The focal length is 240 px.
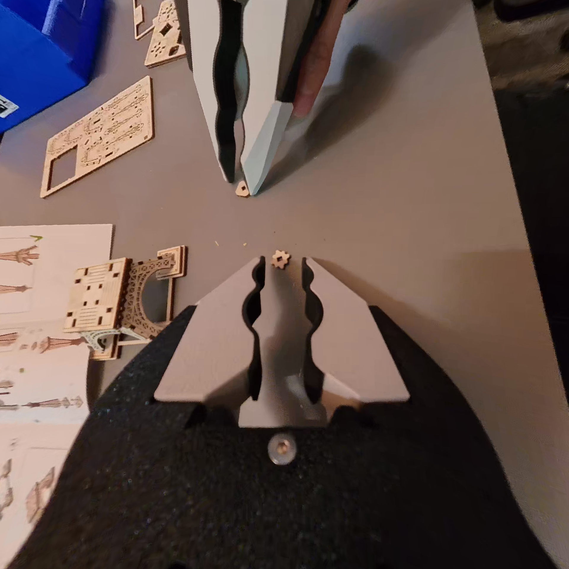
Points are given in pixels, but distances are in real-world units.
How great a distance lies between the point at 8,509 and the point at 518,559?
0.302 metres

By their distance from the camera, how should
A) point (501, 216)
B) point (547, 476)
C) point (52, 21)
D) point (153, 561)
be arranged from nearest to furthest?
point (153, 561) < point (547, 476) < point (501, 216) < point (52, 21)

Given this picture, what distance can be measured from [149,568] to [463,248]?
0.525 feet

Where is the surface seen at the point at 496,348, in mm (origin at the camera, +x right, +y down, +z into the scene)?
(101, 30, 113)

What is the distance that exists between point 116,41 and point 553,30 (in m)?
1.428

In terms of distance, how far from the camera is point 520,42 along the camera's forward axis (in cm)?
88.6

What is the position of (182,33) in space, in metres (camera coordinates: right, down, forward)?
(-0.059, -0.146, 0.138)

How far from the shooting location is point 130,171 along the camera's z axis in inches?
9.35

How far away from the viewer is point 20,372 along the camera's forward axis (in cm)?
18.1

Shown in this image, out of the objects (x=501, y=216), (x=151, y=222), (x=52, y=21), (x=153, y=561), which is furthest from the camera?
(x=52, y=21)

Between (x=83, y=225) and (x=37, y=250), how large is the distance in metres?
0.041

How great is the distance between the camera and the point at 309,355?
7.8 centimetres

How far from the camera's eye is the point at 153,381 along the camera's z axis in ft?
0.220

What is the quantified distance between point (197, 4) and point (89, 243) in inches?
7.62

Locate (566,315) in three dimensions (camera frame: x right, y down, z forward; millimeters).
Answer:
(173, 19, 147)

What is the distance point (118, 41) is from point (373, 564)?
0.501 meters

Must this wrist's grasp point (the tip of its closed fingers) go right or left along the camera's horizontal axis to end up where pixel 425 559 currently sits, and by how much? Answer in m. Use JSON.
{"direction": "right", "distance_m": 0.022}

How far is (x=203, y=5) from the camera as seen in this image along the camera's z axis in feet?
0.407

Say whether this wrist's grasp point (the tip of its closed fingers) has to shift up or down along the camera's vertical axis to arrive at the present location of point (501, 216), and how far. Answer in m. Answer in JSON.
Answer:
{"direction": "up", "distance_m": 0.021}

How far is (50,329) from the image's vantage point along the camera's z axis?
193 millimetres

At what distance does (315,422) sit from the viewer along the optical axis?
0.132 metres

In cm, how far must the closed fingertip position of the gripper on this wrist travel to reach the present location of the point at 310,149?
8.9

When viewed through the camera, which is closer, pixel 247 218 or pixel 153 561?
pixel 153 561

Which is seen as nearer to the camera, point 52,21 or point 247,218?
point 247,218

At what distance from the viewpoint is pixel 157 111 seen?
0.246 metres

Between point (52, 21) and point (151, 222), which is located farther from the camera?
point (52, 21)

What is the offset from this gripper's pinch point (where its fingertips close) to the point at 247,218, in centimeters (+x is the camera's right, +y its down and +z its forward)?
(-2.8, -3.5, 2.6)
